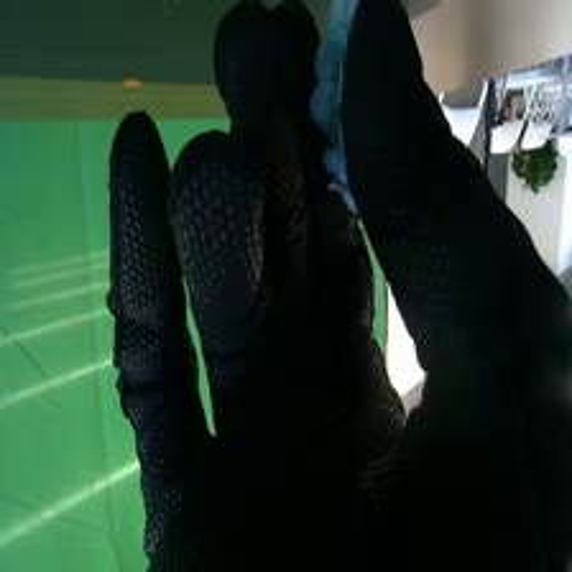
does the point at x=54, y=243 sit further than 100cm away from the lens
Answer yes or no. no
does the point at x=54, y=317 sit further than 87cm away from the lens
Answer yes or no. no
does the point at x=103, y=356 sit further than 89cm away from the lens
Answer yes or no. no
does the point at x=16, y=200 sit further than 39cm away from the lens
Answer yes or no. yes
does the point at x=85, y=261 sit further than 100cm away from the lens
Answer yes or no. no
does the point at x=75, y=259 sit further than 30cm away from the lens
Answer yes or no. yes
